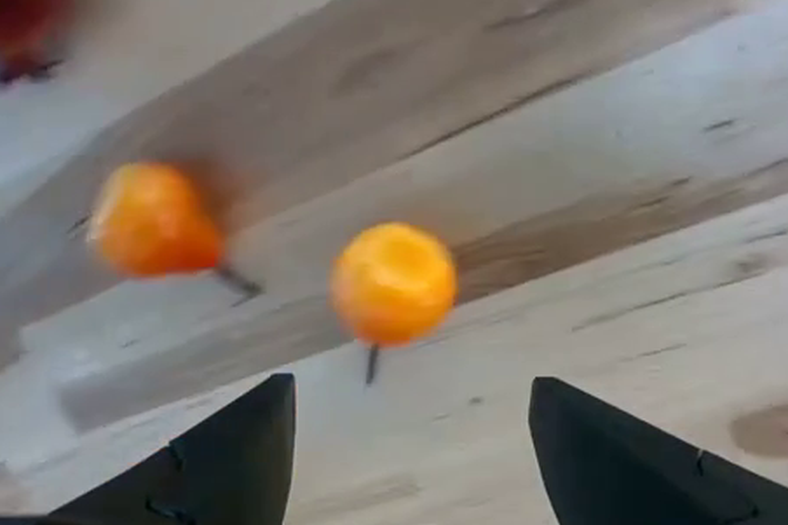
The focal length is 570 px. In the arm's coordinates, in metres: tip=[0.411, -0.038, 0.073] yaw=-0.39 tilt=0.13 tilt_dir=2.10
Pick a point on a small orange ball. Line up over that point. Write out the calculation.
Small orange ball: pixel (394, 281)
Where the gripper would land: (412, 344)
Offset right in the image: about -0.005 m
Offset up in the image: about 0.017 m
Image right, in the arm's axes = (cos(yaw), sin(yaw)) = (cos(-0.39), sin(-0.39)) = (0.925, -0.380)
Image up, in the arm's axes = (-sin(yaw), cos(yaw)) = (0.380, 0.925)
Move = offset right * image right + offset up * image up = -0.005 * (0.925, -0.380) + 0.017 * (0.380, 0.925) = (0.002, 0.018) m
Goal = tip + move = (0.411, -0.038) + (0.002, 0.018) = (0.413, -0.020) m
Length of the move = sqrt(0.002^2 + 0.018^2) = 0.018 m
Lined up already (within 0.02 m)? 0.018 < 0.02, so yes
